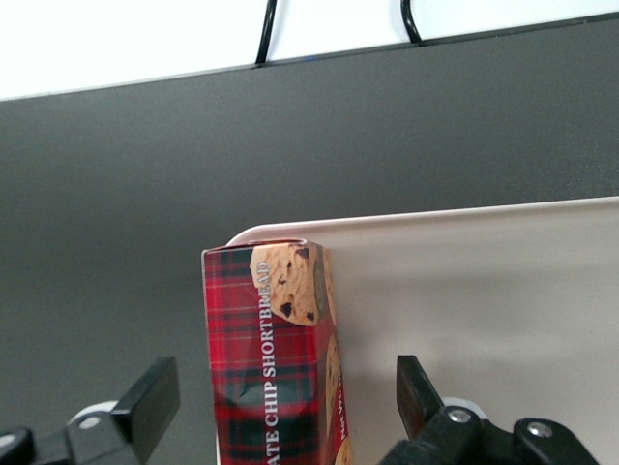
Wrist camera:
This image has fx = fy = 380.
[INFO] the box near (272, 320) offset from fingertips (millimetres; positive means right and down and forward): [-3, -23, -15]
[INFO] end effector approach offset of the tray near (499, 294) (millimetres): 44
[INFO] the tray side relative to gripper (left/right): right
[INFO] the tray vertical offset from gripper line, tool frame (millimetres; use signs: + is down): -14
